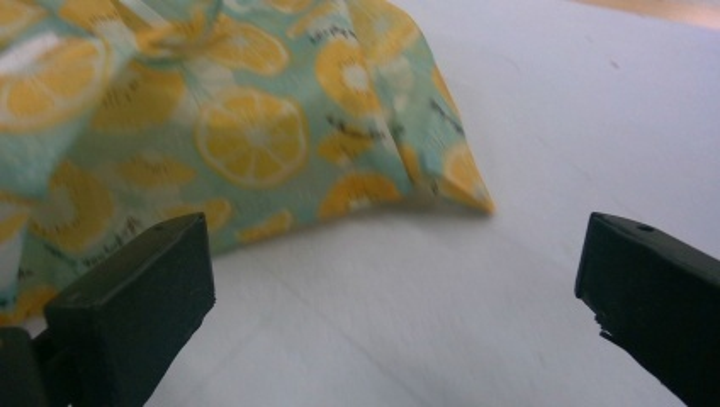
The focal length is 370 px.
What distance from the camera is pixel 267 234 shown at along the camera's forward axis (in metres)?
0.203

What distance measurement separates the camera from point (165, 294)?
0.230 ft

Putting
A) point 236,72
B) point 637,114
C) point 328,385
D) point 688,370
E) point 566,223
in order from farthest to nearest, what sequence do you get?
1. point 637,114
2. point 566,223
3. point 236,72
4. point 328,385
5. point 688,370

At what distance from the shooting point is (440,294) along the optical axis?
18.0cm

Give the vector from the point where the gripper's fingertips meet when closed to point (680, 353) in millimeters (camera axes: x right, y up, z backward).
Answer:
(49, -20, 47)

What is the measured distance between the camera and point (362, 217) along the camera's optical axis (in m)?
0.209

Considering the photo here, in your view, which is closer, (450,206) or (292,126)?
(292,126)

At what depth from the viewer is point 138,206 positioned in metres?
0.171

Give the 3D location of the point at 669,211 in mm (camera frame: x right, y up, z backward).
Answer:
(170, -4, -201)

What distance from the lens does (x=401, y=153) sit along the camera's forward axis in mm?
196

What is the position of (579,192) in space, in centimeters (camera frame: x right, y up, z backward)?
(12.8, 0.6, -21.4)

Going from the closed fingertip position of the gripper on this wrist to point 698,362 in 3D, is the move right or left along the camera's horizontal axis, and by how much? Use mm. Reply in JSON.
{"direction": "right", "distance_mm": 49}

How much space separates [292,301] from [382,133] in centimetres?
9.6

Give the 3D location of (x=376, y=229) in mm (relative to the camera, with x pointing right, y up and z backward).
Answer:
(9, -15, -205)

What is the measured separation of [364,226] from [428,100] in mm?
78

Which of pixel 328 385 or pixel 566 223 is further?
pixel 566 223

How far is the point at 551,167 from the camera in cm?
22.7

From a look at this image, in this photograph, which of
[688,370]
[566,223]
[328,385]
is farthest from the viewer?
[566,223]

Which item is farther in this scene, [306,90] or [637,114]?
[637,114]

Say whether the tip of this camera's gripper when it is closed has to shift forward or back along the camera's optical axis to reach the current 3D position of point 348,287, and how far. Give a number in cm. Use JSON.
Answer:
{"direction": "forward", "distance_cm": 7.3}

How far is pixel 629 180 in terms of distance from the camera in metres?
0.217

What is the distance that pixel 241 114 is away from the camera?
0.554 feet

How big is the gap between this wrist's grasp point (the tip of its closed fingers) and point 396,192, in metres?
0.094

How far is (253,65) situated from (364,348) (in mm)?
145

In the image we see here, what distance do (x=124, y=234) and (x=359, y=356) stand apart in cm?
12.4

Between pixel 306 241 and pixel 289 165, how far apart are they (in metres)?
0.045

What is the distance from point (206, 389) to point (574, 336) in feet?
0.536
